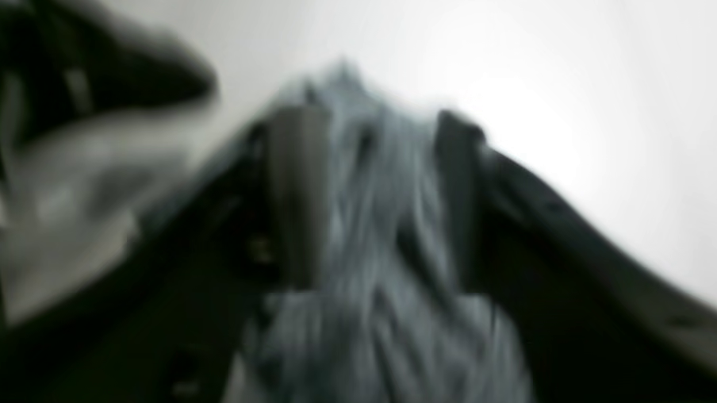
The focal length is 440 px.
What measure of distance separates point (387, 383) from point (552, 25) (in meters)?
0.27

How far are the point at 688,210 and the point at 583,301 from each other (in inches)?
10.15

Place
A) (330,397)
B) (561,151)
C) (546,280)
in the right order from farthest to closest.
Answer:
1. (561,151)
2. (330,397)
3. (546,280)

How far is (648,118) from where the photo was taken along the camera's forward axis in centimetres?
27.5

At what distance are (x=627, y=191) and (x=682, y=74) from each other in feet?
0.36

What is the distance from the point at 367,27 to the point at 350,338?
20.7 centimetres

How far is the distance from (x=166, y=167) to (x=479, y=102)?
19.7 centimetres

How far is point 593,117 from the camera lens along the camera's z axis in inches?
10.83

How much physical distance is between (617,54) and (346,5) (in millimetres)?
197

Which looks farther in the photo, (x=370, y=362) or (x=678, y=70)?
(x=678, y=70)

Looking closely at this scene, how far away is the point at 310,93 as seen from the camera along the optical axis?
0.28 metres

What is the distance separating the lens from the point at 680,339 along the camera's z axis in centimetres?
4.8

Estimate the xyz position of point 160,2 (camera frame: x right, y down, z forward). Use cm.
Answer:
(-13.8, -13.9, 30.3)

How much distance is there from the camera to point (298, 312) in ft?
0.69

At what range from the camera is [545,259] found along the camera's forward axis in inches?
2.71

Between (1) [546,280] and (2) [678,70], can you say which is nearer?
(1) [546,280]

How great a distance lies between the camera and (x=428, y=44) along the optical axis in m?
0.29

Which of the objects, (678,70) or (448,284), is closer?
(448,284)

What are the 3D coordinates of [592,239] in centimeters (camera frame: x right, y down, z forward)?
(3.7, 0.6, 6.6)

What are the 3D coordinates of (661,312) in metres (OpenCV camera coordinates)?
(0.037, 0.014, 0.052)

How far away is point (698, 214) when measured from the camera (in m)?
0.25

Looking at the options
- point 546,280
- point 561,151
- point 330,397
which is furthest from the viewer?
point 561,151

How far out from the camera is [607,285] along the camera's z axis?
57mm
